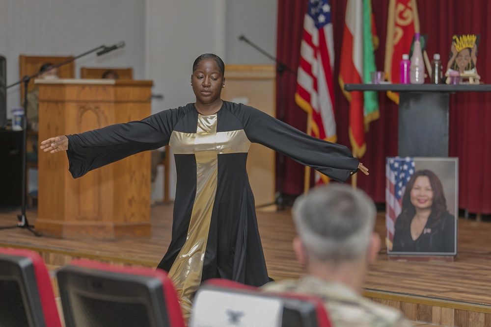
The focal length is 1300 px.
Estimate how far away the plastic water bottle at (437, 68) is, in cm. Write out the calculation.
Opposite edges: (436, 53), (436, 83)
Actual size ≈ 20.9 cm
Size in pixels = 83 − 53 = 30 px
Distance = focal length × actual size ÷ size in pixels = 1300 × 20.9 ÷ 30 = 905.7 cm
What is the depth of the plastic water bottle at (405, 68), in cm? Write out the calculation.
Opposite edges: (404, 53), (404, 83)
Actual size ≈ 20.8 cm
Size in pixels = 83 − 53 = 30 px
Distance = focal length × actual size ÷ size in pixels = 1300 × 20.8 ÷ 30 = 901.3 cm
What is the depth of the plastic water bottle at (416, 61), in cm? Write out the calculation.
Opposite edges: (417, 32), (416, 84)
Actual size ≈ 35.3 cm
Size in pixels = √((417 − 416)² + (84 − 32)²) = 52 px
Distance = focal length × actual size ÷ size in pixels = 1300 × 35.3 ÷ 52 = 882.5 cm
